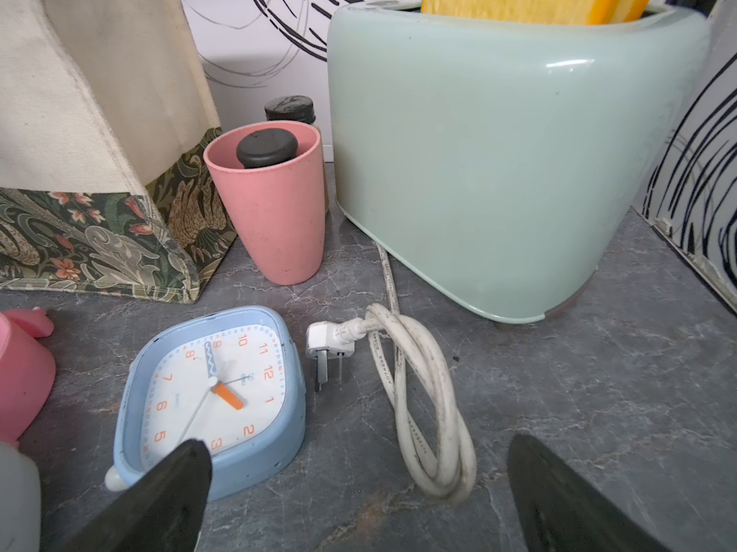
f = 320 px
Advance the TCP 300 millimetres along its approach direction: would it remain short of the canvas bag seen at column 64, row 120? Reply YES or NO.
NO

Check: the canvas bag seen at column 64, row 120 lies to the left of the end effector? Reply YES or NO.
YES

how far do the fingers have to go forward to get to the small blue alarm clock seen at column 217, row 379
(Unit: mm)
73 millimetres

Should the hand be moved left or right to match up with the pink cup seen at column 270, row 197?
left

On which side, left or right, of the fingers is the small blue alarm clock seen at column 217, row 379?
left

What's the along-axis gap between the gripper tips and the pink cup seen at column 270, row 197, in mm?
139 millimetres

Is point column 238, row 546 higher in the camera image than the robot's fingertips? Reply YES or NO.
NO

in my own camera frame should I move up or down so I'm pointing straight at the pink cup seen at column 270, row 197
up

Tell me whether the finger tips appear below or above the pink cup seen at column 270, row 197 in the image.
below

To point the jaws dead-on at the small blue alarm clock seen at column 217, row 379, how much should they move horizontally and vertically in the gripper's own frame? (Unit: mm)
81 millimetres to the left and 45 millimetres down

